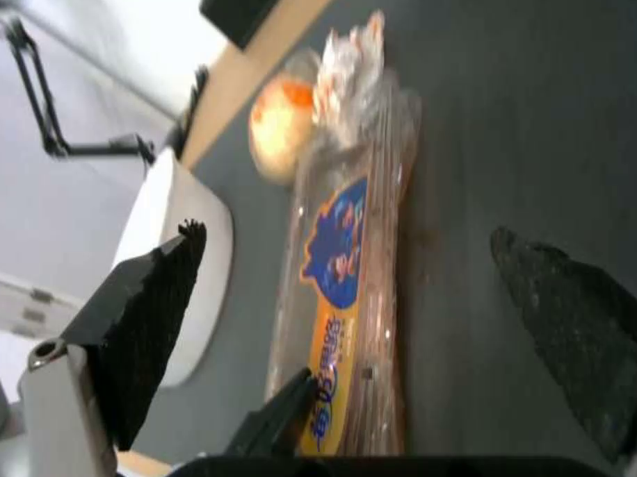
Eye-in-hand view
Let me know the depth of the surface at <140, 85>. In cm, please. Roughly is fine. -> 92cm
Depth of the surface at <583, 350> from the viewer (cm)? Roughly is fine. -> 8cm
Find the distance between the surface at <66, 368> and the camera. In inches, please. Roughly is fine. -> 3in
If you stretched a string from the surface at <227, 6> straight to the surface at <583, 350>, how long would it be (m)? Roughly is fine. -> 0.64m
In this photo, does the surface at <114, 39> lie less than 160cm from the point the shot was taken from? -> yes
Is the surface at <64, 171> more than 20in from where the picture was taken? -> yes
